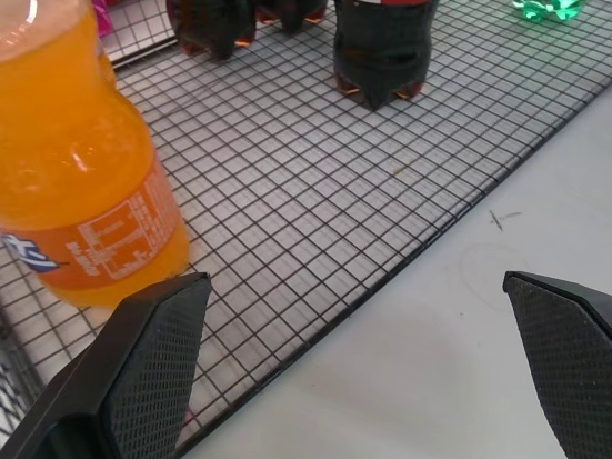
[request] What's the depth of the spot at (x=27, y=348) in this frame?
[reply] about 18.7 cm
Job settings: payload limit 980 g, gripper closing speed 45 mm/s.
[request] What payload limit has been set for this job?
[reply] 980 g
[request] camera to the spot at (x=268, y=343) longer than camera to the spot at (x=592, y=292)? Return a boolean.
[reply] true
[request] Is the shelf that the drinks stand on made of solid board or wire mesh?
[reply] Mesh
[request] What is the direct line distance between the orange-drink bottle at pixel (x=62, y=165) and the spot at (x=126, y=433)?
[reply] about 10.1 cm
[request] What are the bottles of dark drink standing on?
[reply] A wire mesh shelf
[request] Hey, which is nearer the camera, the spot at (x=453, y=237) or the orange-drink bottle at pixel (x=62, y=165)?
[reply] the orange-drink bottle at pixel (x=62, y=165)
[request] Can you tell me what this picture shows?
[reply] A gripper's two dark jaws are near a wire mesh shelf holding a bottle of orange drink and some bottles of dark drink, with a pale surface alongside.
